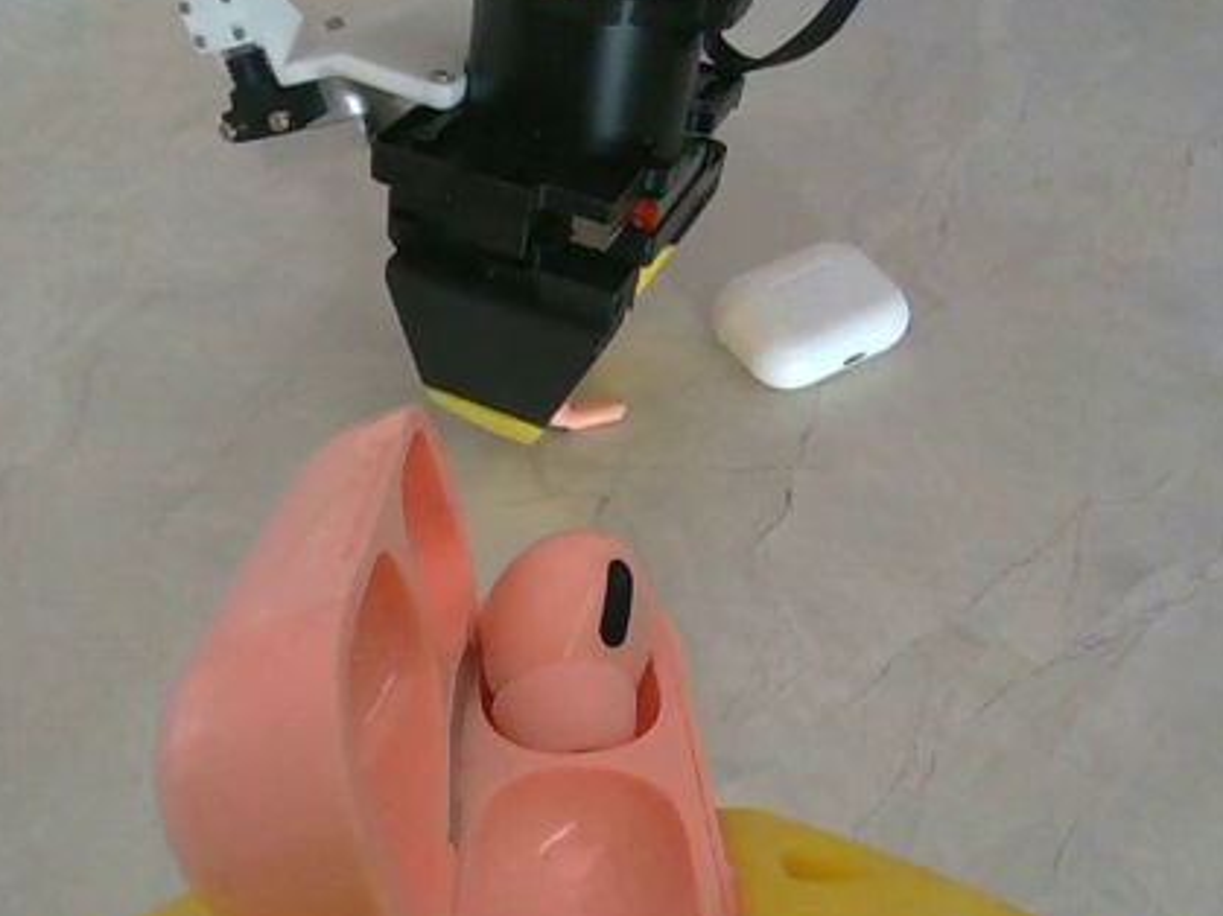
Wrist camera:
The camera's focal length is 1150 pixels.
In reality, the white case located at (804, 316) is 0.06 meters wide.
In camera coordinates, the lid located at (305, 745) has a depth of 0.06 meters.
